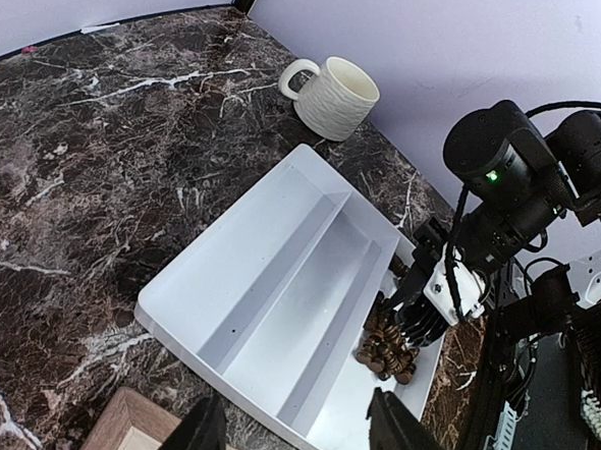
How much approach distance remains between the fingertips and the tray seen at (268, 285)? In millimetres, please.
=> Estimated 207 millimetres.
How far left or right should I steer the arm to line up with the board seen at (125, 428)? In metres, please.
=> For the board seen at (125, 428): 0.109 metres left.
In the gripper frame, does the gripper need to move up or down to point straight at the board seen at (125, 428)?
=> You'd move down.
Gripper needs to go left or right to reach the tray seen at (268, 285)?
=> Should be left.
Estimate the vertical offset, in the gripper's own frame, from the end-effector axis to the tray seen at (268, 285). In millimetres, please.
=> It's 93 millimetres down.
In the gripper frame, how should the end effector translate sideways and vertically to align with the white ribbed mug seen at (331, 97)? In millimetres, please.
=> Shift 50 millimetres right and 64 millimetres up.
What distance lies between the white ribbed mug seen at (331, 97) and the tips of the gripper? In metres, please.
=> It measures 0.411 metres.
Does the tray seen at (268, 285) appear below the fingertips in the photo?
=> No.
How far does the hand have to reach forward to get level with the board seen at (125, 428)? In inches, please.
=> Roughly 2.0 inches.
